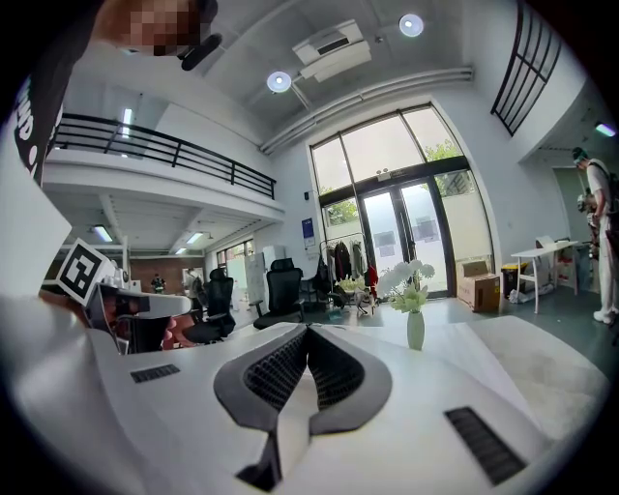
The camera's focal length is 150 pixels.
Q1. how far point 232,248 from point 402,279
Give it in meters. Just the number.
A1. 5.98

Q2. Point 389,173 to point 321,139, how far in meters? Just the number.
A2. 2.25

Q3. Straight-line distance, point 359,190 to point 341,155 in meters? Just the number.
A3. 1.22

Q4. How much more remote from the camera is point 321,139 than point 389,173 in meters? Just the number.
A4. 0.88

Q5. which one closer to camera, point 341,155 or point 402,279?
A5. point 402,279

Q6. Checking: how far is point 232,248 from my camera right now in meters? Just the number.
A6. 5.35

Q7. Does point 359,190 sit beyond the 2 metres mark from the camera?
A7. yes

